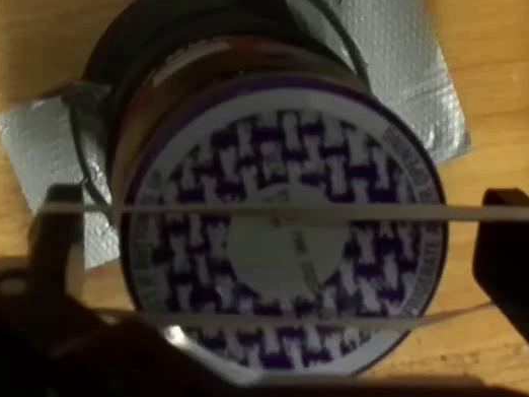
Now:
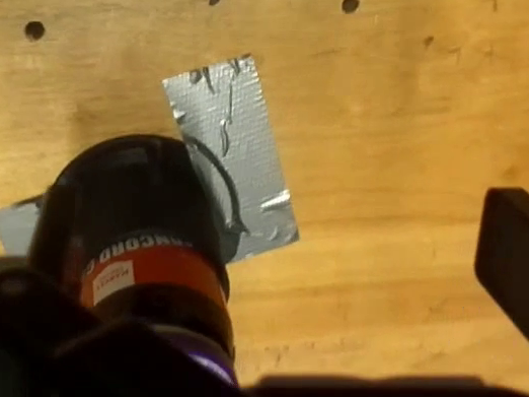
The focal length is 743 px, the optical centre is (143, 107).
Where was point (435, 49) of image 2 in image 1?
out of view
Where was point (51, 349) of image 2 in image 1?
on the gripper
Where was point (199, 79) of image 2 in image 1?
out of view
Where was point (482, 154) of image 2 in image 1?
out of view
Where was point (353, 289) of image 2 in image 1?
out of view
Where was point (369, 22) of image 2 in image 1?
out of view
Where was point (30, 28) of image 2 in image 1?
out of view
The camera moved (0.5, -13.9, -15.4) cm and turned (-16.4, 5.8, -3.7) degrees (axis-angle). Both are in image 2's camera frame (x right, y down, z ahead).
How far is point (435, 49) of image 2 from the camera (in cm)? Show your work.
Same point in image 1: out of view, so can't triangulate
Depth ≈ 39.3 cm
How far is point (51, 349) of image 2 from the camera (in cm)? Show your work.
Same point in image 1: it moves with the camera, so can't triangulate
Depth ≈ 9.7 cm
